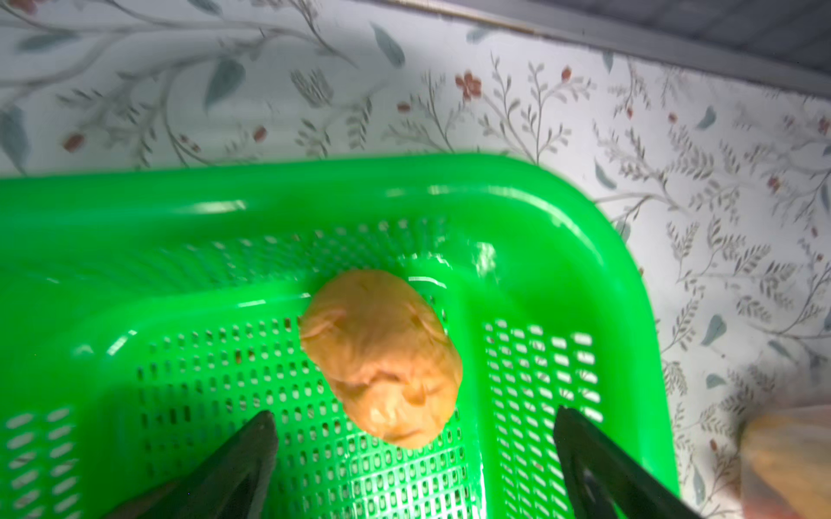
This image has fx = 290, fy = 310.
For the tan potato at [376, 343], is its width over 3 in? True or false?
False.

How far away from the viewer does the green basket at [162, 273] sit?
The distance from the camera to the green basket at [162, 273] is 4.4 in.

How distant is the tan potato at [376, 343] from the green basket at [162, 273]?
Going straight from the green basket at [162, 273] to the tan potato at [376, 343] covers 3.4 in.

